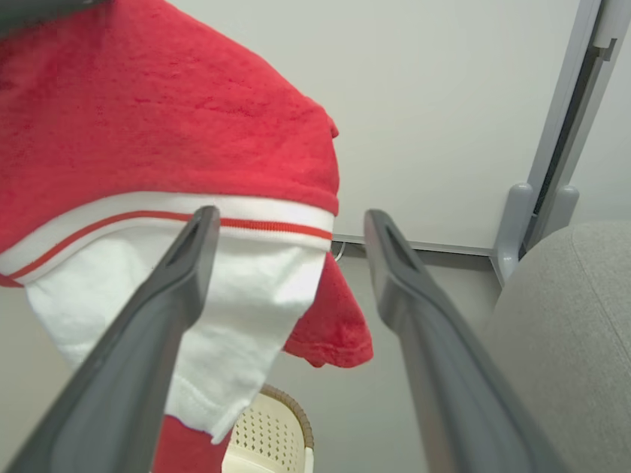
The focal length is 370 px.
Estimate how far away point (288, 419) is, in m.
0.443
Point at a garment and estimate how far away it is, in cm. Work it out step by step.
Position in the image: (135, 122)
Endpoints: (35, 311), (267, 64)
Size in pixels = sqrt((267 - 35)**2 + (311 - 64)**2) = 339 px
True size ~ 12.9 cm
Distance from the camera = focal length * true size / size in pixels = 370 * 12.9 / 339 = 14.1 cm
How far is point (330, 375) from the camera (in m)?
0.631
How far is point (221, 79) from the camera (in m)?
0.132
